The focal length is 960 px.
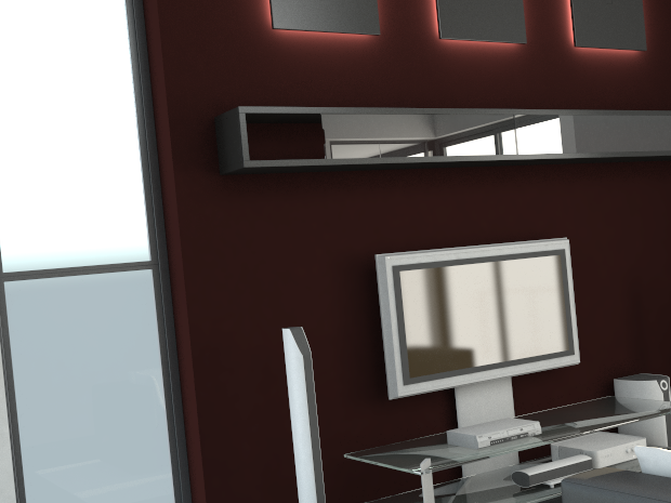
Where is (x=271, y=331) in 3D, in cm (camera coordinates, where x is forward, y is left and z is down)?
(512, 34, 43)

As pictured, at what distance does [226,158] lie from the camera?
4939 mm

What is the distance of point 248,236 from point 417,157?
103 cm

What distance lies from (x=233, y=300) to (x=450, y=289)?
128cm

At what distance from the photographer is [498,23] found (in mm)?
5957

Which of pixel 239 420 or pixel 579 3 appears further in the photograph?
pixel 579 3

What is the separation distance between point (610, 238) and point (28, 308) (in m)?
3.76

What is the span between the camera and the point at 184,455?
505 centimetres

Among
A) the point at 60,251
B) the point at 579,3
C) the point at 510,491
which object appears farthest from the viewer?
the point at 579,3

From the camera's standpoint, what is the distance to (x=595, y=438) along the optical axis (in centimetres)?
581

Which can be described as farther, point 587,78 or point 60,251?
point 587,78

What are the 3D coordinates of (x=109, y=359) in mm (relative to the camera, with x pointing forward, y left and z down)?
(4903, 1135, 547)

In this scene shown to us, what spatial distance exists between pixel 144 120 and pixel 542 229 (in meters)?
2.60

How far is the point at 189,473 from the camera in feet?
16.6

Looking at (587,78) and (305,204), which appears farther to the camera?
(587,78)

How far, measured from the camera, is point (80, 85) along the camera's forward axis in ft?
16.1

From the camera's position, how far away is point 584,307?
6.26 metres

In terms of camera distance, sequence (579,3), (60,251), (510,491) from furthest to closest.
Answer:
(579,3) > (510,491) > (60,251)

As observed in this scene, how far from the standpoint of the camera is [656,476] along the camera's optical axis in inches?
121

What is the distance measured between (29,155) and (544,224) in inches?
124

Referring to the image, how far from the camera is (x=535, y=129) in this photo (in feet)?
18.8

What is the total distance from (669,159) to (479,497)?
2952 mm

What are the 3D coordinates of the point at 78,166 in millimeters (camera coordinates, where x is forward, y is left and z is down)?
(4891, 1280, -425)
